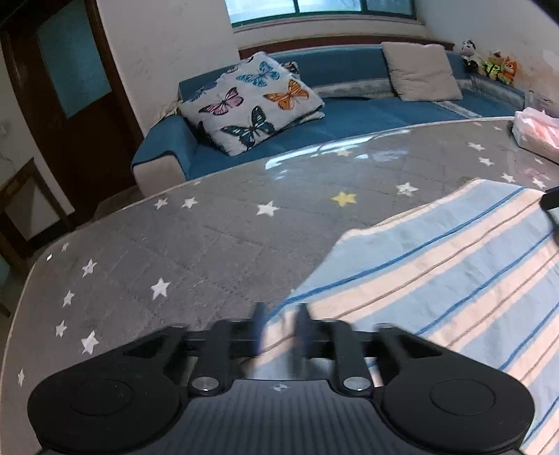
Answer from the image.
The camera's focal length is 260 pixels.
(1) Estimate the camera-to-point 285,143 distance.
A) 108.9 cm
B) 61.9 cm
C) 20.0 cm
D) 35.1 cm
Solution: A
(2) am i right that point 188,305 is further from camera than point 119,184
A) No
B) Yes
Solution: A
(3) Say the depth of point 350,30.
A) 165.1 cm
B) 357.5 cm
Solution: A
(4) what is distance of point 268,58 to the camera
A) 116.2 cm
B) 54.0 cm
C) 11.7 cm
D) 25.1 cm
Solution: A
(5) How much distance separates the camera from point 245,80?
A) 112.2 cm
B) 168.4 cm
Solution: A
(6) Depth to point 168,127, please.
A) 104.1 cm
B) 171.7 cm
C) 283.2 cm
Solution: A
